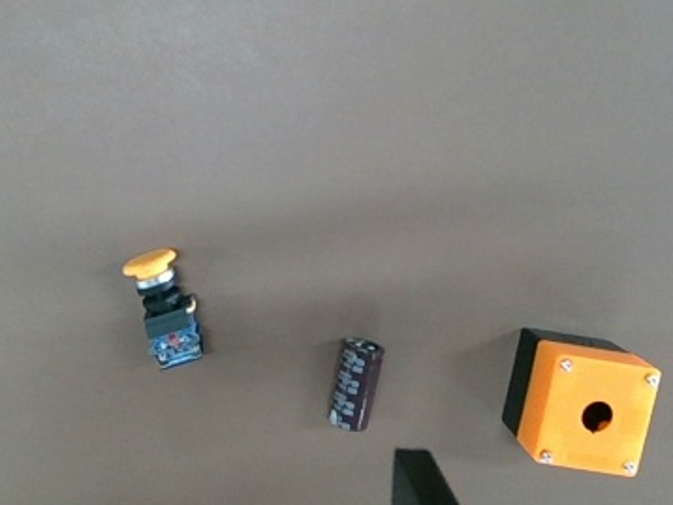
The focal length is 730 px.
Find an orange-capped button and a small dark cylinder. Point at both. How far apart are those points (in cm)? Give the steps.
Orange-capped button: at (162, 305), depth ≈ 51.0 cm
Small dark cylinder: at (356, 383), depth ≈ 51.8 cm
Gap across the image ≈ 14.9 cm
Depth gap = 51.8 - 51.0 = 0.8 cm
Straight-line distance = √(gap across the image² + depth gap²) = √(14.9² + 0.8²) = 14.9 cm
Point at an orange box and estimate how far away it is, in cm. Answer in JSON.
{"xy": [583, 406], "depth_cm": 48.3}
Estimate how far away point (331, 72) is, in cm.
51.5
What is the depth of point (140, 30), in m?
0.512
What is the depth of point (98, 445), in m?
0.555
